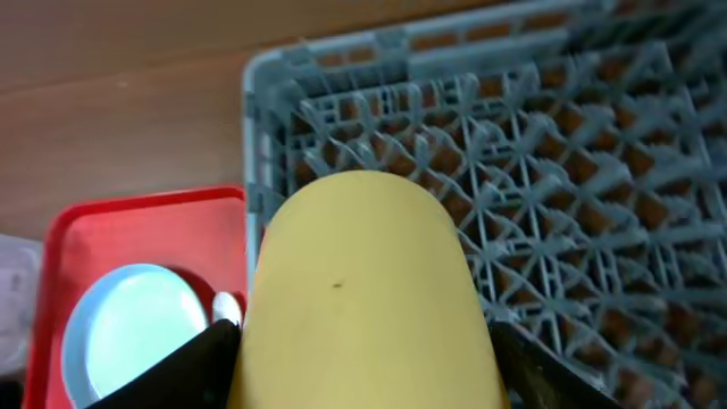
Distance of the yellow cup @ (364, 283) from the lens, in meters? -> about 0.076 meters
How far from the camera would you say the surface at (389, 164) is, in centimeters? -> about 42.2 centimeters
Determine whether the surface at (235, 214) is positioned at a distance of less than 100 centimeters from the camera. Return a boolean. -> true
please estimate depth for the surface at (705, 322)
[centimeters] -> about 32.0 centimeters
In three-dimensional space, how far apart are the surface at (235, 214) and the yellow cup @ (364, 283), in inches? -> about 15.6 inches
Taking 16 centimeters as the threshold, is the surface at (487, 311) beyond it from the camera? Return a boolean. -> true
